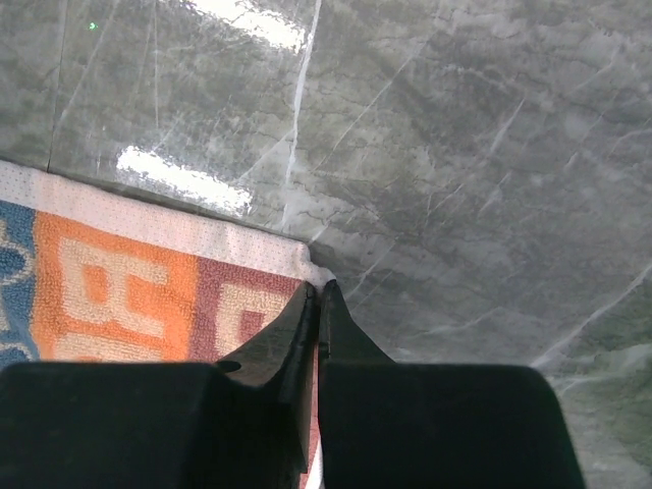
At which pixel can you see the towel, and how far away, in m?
(122,286), 0.153 m

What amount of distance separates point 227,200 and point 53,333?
0.098 m

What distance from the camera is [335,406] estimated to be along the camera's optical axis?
0.031 meters

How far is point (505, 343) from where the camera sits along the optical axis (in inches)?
6.15

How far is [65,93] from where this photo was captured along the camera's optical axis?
0.418 feet

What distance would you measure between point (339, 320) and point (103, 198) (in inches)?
3.86

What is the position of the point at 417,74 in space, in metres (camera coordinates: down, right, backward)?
(-0.051, 0.025, -0.120)

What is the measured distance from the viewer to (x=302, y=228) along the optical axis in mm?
142

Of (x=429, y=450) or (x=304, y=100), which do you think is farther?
(x=304, y=100)

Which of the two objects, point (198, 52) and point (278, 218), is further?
point (278, 218)

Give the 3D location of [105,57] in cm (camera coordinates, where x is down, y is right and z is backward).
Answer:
(-5.7, -7.1, -12.3)

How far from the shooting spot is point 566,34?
11.3cm

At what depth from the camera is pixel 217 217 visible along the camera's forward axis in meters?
0.142

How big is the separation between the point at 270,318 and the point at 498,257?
0.088m

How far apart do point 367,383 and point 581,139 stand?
0.126 meters

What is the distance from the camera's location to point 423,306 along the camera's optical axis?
0.497ft

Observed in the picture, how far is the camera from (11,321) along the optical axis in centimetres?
16.2
